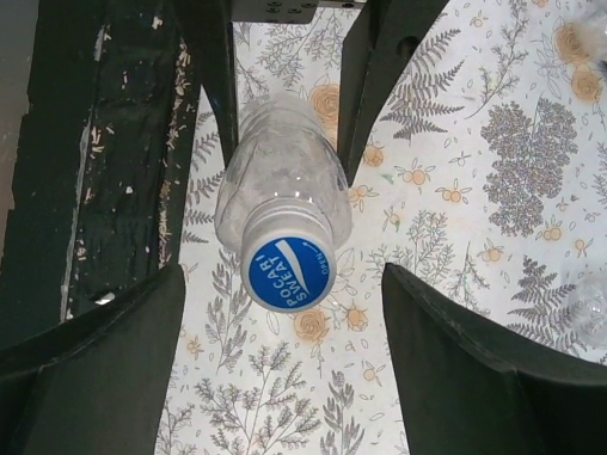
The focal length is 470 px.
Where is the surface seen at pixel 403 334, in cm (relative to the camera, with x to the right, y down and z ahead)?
(2.6, 2.8, 12.3)

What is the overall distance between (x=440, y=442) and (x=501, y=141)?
1.242 feet

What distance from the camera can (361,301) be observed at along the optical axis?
0.399 metres

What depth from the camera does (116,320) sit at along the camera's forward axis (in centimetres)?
9.4

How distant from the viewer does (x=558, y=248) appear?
420 mm

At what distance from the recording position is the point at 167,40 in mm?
405

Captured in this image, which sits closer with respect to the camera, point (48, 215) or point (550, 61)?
point (48, 215)

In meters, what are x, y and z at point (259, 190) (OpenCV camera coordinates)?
(-0.016, -0.014, 0.172)

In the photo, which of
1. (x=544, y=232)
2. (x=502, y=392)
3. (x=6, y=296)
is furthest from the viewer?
(x=544, y=232)

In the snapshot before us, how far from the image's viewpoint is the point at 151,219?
0.393 m

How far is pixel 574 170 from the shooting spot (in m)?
0.427

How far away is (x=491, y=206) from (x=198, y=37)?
1.068ft

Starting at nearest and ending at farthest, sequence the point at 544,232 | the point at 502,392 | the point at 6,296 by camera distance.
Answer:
the point at 502,392 < the point at 6,296 < the point at 544,232

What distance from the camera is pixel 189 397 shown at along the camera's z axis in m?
0.380

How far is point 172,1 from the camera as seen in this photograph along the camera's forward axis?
0.500 ft

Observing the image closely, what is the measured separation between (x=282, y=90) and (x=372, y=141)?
3.54 inches

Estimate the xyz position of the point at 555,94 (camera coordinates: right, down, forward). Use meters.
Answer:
(0.230, -0.121, 0.430)

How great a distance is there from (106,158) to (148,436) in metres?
0.325

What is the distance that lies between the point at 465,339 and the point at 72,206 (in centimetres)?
36.9

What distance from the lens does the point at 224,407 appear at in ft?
1.253

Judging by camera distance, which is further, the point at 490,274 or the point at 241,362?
the point at 490,274

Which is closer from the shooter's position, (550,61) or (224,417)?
(224,417)

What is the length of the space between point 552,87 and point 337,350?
1.007 feet
